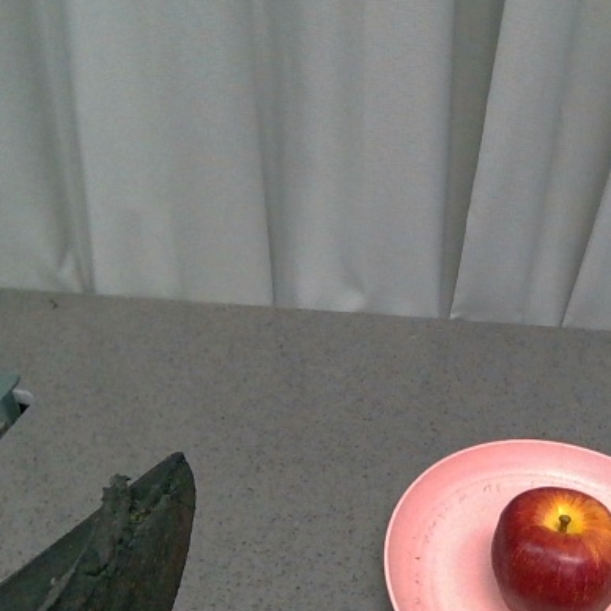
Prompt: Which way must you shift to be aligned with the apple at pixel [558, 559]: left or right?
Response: My answer: right.

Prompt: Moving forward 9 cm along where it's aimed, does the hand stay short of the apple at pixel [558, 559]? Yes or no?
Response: yes

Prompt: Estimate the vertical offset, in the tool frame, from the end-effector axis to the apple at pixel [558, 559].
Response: It's 20.5 cm down in the gripper's frame.

